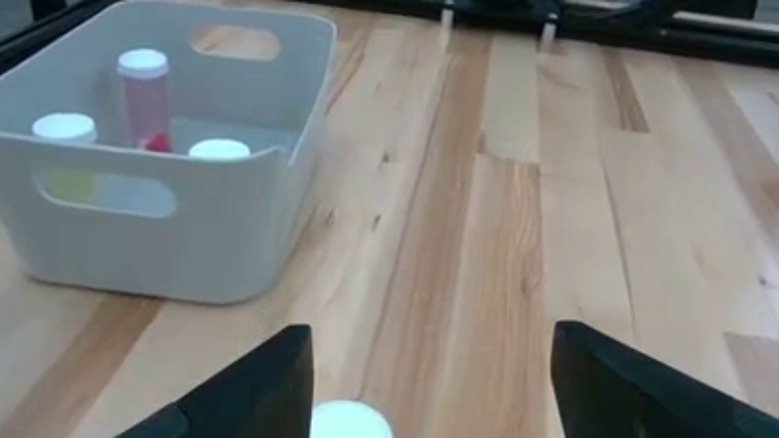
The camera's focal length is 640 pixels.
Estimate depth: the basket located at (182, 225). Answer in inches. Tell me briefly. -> The basket sits 10.6 inches from the camera.
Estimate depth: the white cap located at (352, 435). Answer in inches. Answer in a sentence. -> The white cap located at (352, 435) sits 7.2 inches from the camera.
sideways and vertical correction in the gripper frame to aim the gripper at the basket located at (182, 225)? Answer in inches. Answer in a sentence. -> Move the gripper 3.7 inches to the left and 1.2 inches down.
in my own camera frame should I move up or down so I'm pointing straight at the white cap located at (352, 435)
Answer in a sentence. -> In my own camera frame, to point at the white cap located at (352, 435) I have to go down.
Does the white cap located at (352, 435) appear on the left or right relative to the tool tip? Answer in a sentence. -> Compared with the jaws, the white cap located at (352, 435) is off to the left.
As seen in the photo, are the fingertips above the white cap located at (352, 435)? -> Yes.
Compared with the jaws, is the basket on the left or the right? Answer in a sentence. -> Relative to my fingers, the basket is on my left.
